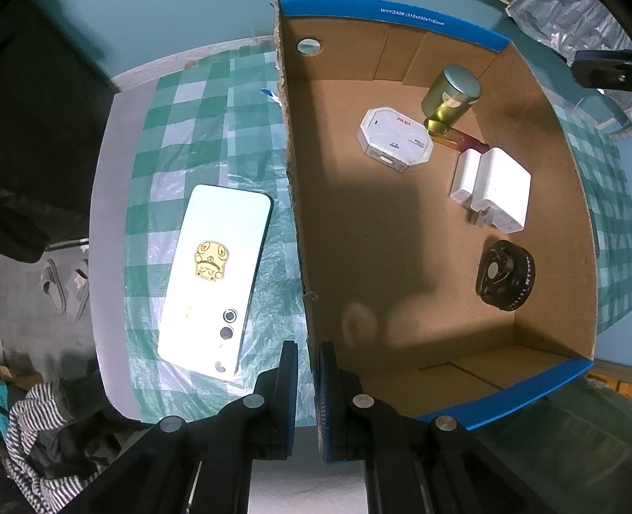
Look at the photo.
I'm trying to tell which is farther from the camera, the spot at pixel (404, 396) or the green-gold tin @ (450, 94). green-gold tin @ (450, 94)
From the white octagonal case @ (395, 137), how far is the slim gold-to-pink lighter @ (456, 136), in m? 0.079
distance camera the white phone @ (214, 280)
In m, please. 0.212
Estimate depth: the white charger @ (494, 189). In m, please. 0.180
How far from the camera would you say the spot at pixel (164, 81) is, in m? 0.237
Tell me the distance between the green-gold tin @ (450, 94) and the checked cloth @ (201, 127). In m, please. 0.239
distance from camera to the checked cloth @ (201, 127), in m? 0.231
